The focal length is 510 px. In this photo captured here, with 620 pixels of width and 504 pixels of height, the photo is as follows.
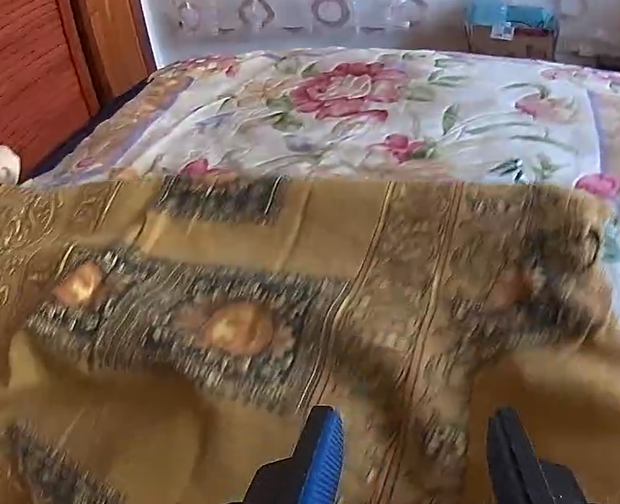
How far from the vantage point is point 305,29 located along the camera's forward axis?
1986mm

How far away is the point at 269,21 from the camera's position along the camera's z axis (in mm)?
2010

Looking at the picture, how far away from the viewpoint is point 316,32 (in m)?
1.99

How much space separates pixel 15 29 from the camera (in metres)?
1.05

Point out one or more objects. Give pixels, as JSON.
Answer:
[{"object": "bed", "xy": [418, 105]}]
